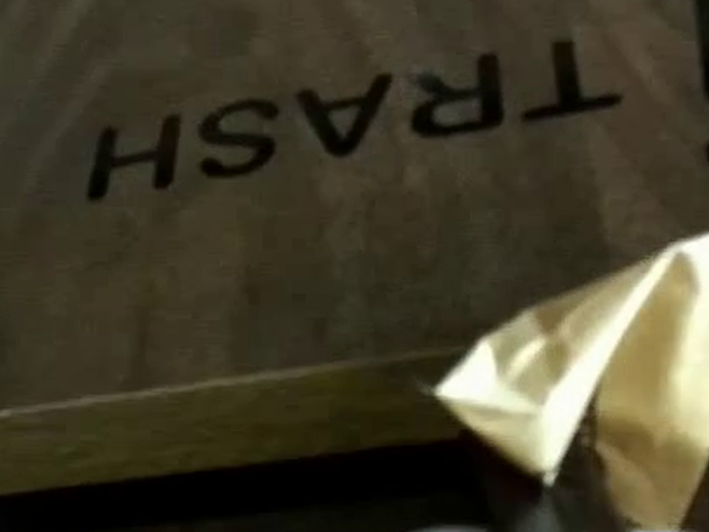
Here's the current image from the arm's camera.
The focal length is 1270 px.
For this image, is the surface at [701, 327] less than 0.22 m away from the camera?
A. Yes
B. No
A. Yes
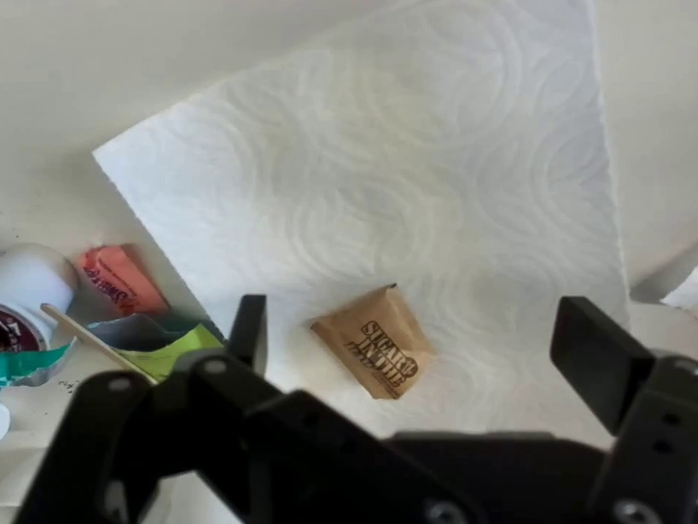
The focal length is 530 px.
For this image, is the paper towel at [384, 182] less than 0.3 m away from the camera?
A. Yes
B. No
A. Yes
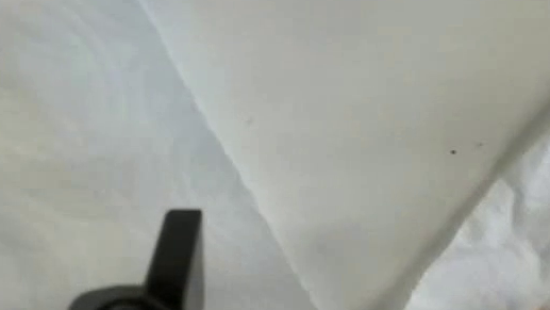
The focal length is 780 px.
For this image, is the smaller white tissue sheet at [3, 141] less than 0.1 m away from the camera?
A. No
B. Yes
A. No
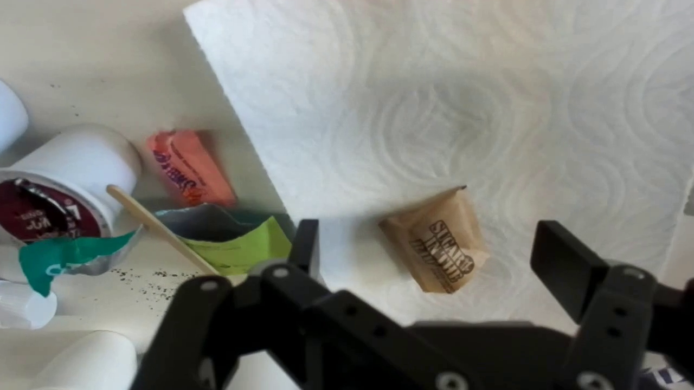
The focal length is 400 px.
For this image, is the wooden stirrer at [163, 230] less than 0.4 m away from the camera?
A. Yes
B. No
A. Yes
